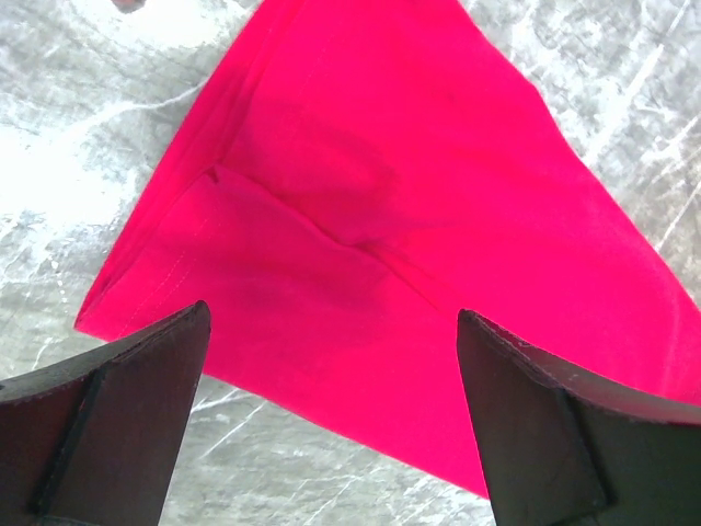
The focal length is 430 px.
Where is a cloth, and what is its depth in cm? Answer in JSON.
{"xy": [366, 180], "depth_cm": 21.4}
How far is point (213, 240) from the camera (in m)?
0.203
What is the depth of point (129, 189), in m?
0.185
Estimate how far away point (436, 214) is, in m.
0.235
